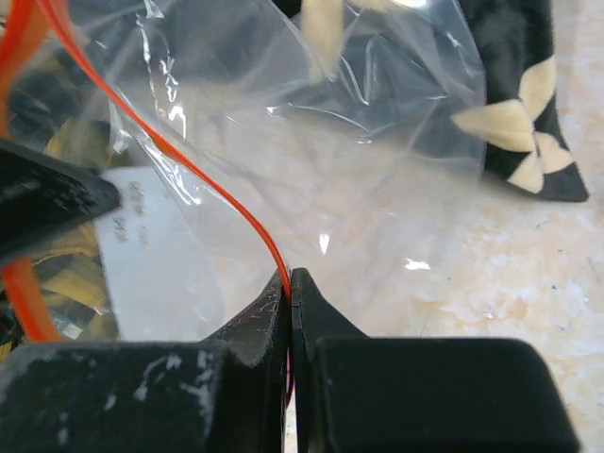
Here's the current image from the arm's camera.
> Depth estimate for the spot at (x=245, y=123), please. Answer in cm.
40.6 centimetres
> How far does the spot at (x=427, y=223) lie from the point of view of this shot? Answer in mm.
350 millimetres
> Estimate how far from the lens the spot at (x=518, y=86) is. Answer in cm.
29.7 centimetres
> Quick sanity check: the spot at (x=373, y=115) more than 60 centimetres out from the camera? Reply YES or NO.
NO
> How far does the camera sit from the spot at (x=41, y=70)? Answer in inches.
14.4 inches
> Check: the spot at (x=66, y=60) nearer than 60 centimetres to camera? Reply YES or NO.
YES
